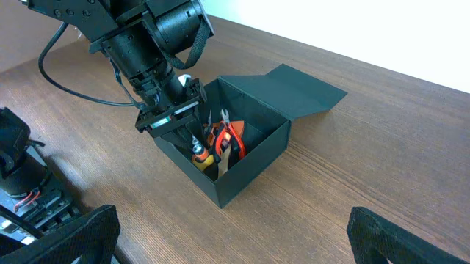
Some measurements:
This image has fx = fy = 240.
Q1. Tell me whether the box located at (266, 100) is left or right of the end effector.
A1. The side of the gripper that the box located at (266, 100) is on is the right.

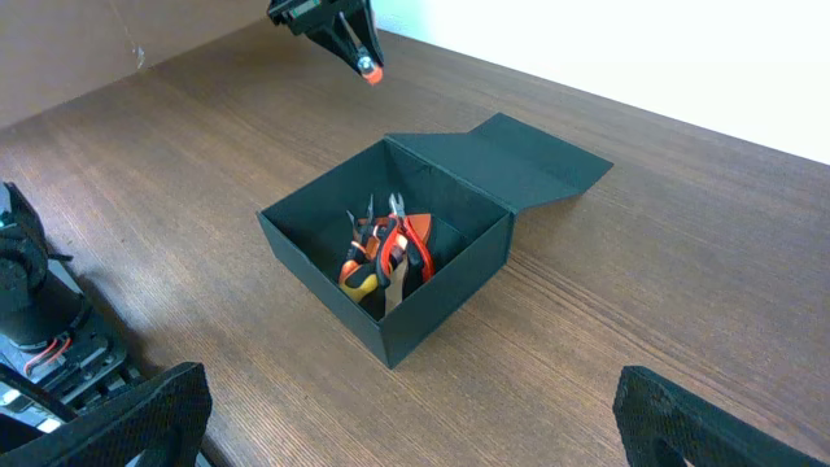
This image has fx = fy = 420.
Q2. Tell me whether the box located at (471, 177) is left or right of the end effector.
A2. The side of the gripper that the box located at (471, 177) is on is the right.

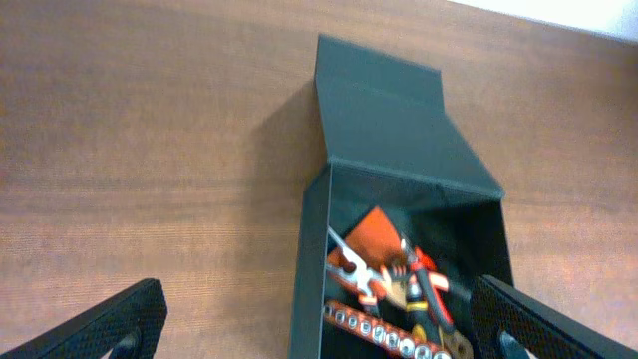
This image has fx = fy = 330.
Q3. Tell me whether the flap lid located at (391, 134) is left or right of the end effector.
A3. The side of the gripper that the flap lid located at (391, 134) is on is the right.

